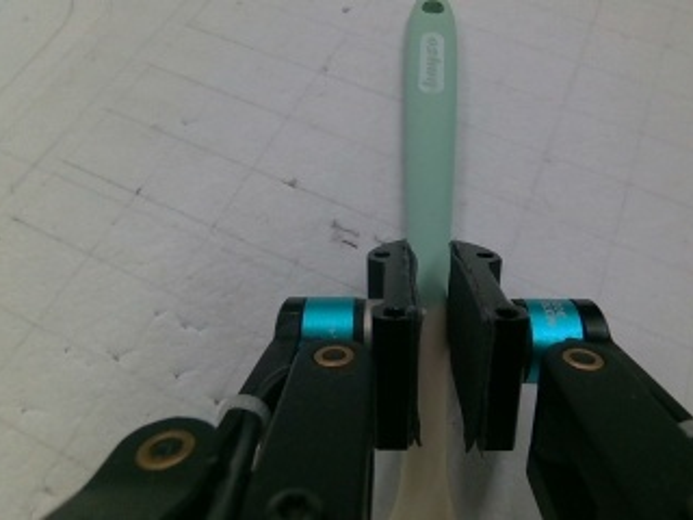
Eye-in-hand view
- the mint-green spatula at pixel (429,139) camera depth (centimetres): 12.9
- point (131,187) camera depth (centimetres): 13.1
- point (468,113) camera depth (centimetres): 13.7
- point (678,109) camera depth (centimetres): 13.5
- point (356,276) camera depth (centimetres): 11.8
